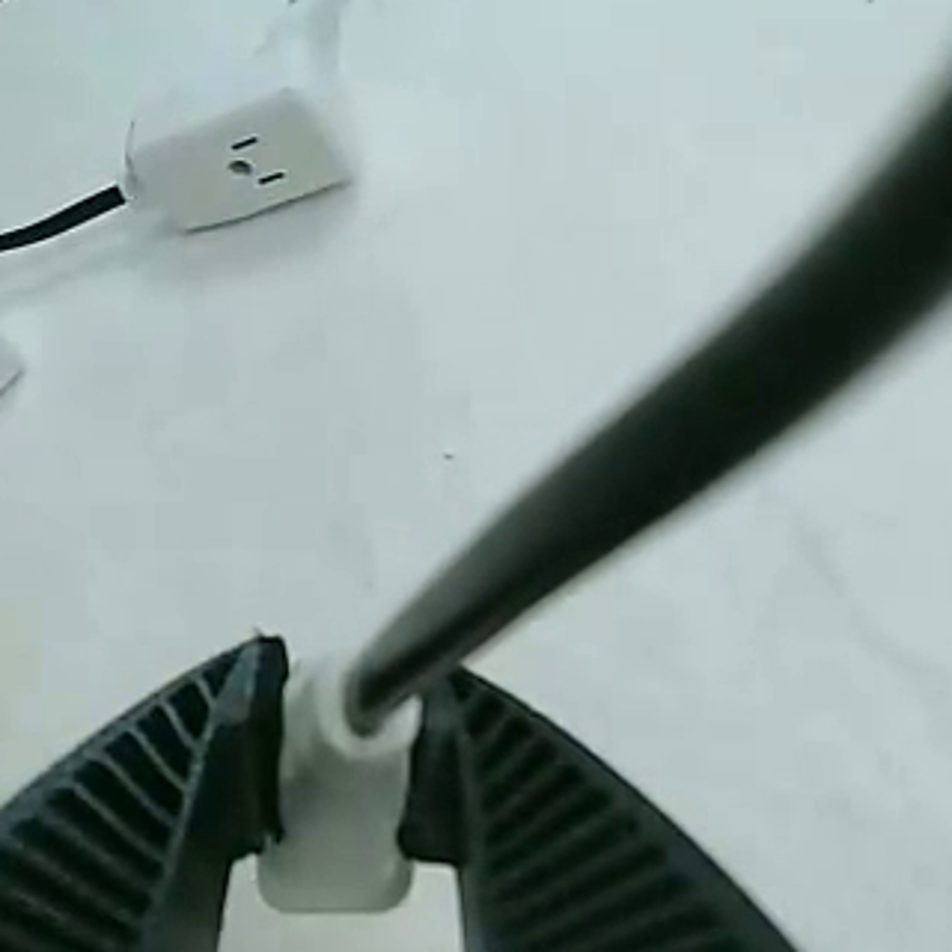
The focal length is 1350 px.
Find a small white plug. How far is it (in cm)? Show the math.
Location: (328, 819)
Edge pixels: (280, 781), (406, 800)
Span in pixels = √((406 - 280)² + (800 - 781)²) = 127 px
True span ≈ 1.2 cm
Depth = focal length · true span / span in pixels = 1350 · 1.2 / 127 = 12.8 cm
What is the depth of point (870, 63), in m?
0.26
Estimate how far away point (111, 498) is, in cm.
29.3
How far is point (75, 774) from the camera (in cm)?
11.0
